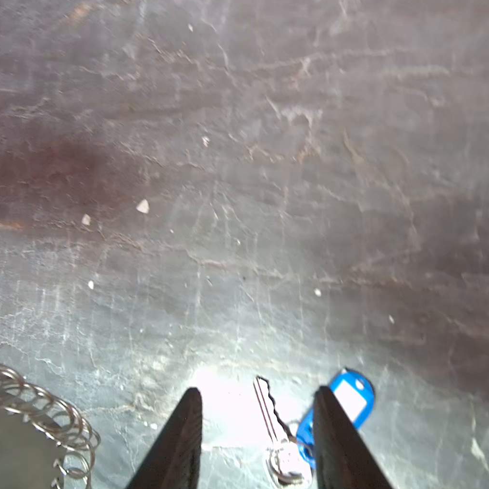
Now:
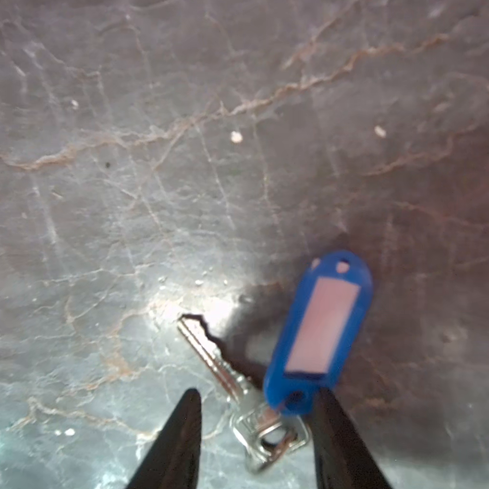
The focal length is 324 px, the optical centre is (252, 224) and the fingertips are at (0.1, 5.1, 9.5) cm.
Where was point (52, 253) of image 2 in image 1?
[192, 311]
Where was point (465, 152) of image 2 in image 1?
[431, 346]
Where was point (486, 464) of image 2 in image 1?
out of view
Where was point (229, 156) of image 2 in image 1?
[311, 300]
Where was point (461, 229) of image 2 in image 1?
[422, 385]
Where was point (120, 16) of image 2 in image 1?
[278, 214]
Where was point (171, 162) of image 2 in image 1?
[279, 290]
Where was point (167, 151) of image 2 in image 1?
[279, 284]
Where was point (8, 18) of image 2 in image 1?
[220, 190]
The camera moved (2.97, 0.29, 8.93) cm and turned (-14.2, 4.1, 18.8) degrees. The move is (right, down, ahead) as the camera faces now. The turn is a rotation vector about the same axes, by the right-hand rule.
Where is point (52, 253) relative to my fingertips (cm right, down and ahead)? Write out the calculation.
Match in image 1: (192, 311)
Lens distortion: small
Without the rotation = (192, 311) rotated by (14.2, -4.1, -18.8) degrees = (189, 248)
Shift in x = 189 - 52 = 137 px
Pixels from centre = 189 - 252 = -63 px
Depth = (focal length * move right - pixels from centre * move ahead) / shift = (324 * 2.97 - (-63) * 8.93) / 137 = (962.28 - (-562.59)) / 137 = 1524.87 / 137 = 11.1 cm
Right of the camera = (x - centre x) * depth / focal length = (52 - 252) * 11.1 / 324 = -6.9 cm
Down from the camera = (y - centre y) * depth / focal length = (253 - 224) * 11.1 / 324 = 1.0 cm
From the fingertips = (right, down, depth) - fingertips = (-6.9, 1.0, 11.1) - (0.1, 5.1, 9.5) = (-7.0, -4.1, 1.6) cm
Would closing now pinch that exact spot? no
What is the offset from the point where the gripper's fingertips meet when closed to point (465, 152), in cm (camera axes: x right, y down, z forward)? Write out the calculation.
Match in image 1: (431, 346)
Lens distortion: small
Without the rotation = (431, 346) rotated by (14.2, -4.1, -18.8) degrees = (411, 205)
Shift in x = 411 - 465 = -54 px
Pixels from centre = 411 - 252 = 159 px
Depth = (focal length * move right - pixels from centre * move ahead) / shift = (324 * 2.97 - 159 * 8.93) / (-54) = (962.28 - 1419.87) / (-54) = -457.59 / (-54) = 8.5 cm
Right of the camera ≈ 5.6 cm
Down from the camera ≈ -1.7 cm
From the fingertips = (right, down, depth) - fingertips = (5.6, -1.7, 8.5) - (0.1, 5.1, 9.5) = (5.5, -6.8, -1.0) cm
Would closing now pinch that exact spot? no
